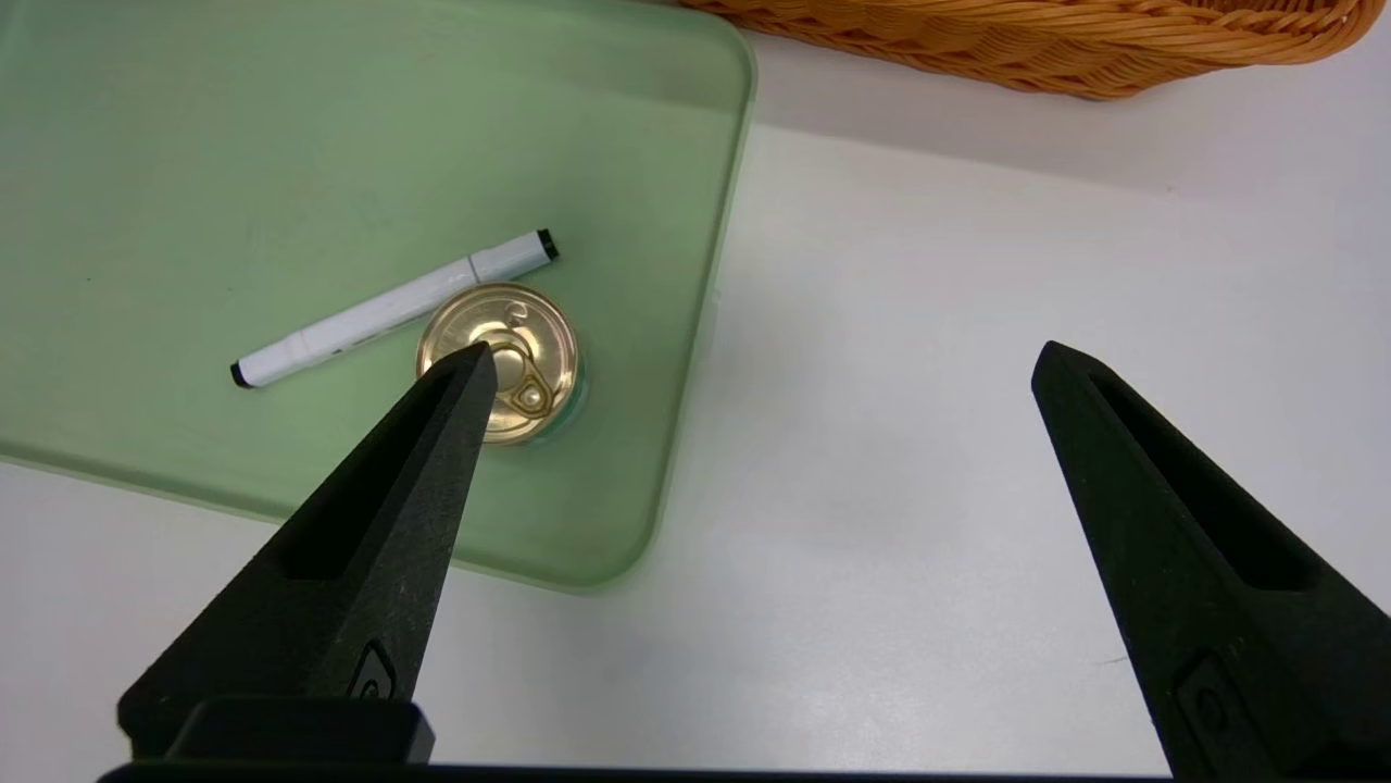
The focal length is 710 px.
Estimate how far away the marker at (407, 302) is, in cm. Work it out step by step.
Real size ≈ 15.2 cm
Endpoints: (233, 379), (551, 240)
Apparent size = √((551 - 233)² + (379 - 240)²) = 347 px
Depth = focal length · real size / apparent size = 710 · 15.2 / 347 = 31.1 cm
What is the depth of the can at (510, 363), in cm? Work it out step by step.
Real size ≈ 6.8 cm
Endpoints: (449, 302), (566, 419)
Apparent size = √((566 - 449)² + (419 - 302)²) = 165 px
Depth = focal length · real size / apparent size = 710 · 6.8 / 165 = 29.3 cm
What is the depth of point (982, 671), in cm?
28.8
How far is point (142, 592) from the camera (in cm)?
30.9
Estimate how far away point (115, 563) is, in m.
0.311
